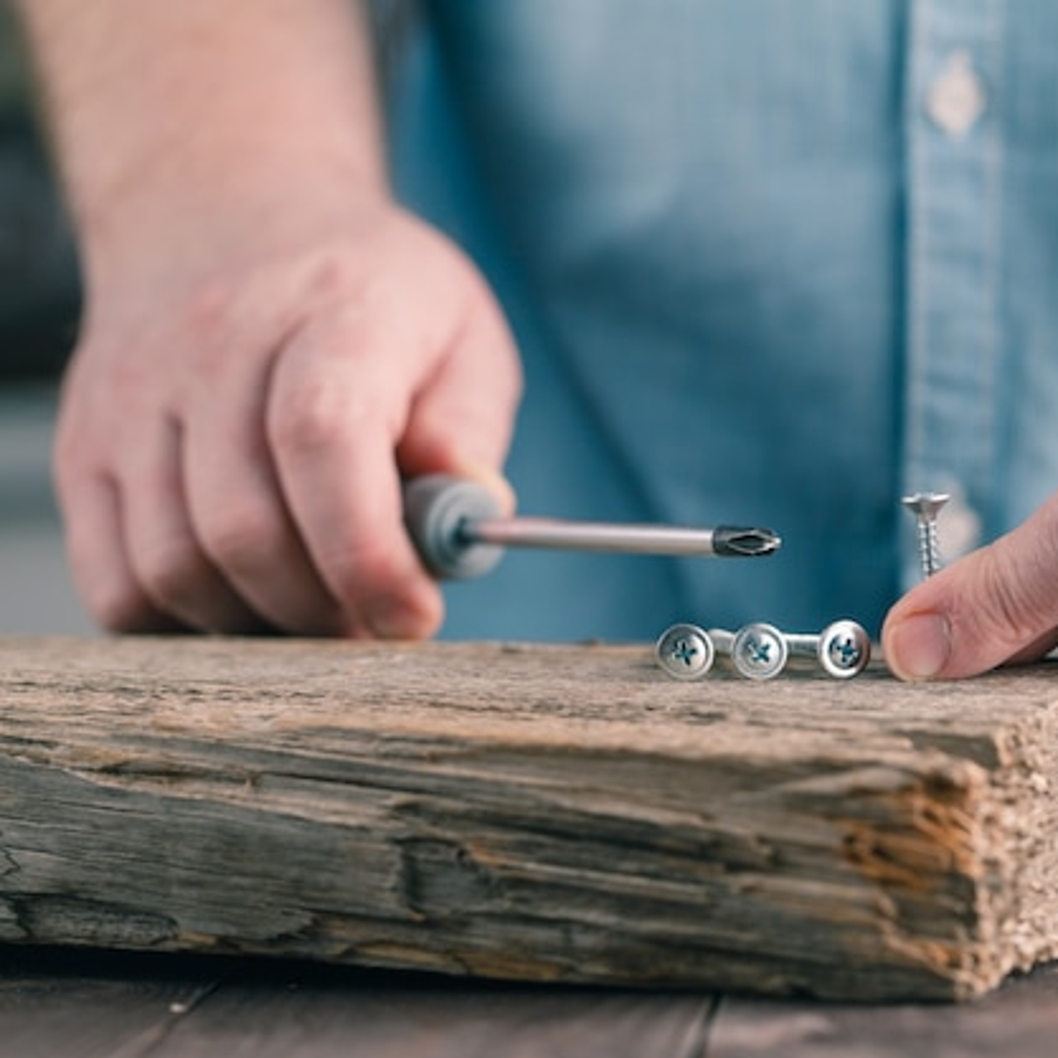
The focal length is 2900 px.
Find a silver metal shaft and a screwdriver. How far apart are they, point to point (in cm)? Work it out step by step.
Silver metal shaft: at (620, 536), depth: about 64.2 cm
Screwdriver: at (485, 531), depth: about 67.0 cm
Gap across the image: about 3.3 cm
Depth gap = 67.0 - 64.2 = 2.8 cm
Distance = sqrt(gap across the image^2 + depth gap^2) = sqrt(3.3^2 + 2.8^2) = 4.3 cm
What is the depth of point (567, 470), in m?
0.82
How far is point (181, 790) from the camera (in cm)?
51.3
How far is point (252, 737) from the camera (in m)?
0.51
